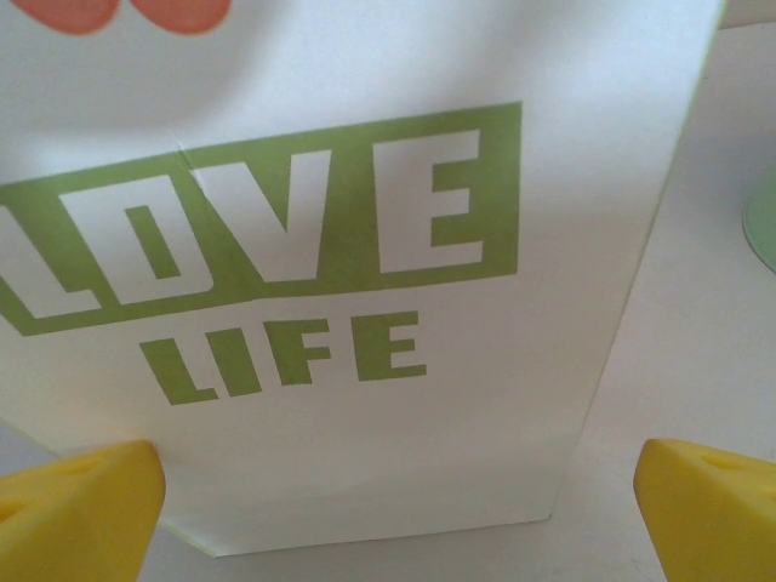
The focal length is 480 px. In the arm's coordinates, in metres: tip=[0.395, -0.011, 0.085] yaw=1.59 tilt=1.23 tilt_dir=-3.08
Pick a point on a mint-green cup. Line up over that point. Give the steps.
Mint-green cup: pixel (758, 229)
Spot straight below the gripper: (422, 567)
Offset right in the picture ≈ 0.150 m
Offset up in the picture ≈ 0.120 m
Picture right, in the arm's axes = (cos(yaw), sin(yaw)) = (cos(1.59), sin(1.59)) = (-0.019, 1.000)
Picture up, in the arm's axes = (-sin(yaw), cos(yaw)) = (-1.000, -0.019)
Move = offset right * picture right + offset up * picture up = 0.150 * (-0.019, 1.000) + 0.120 * (-1.000, -0.019) = (-0.123, 0.148) m
Goal = tip + move = (0.395, -0.011) + (-0.123, 0.148) = (0.272, 0.137) m
Length of the move = sqrt((-0.123)^2 + 0.148^2) = 0.192 m
Lined up to begin with (within 0.02 m)? 0.192 >= 0.02, so no
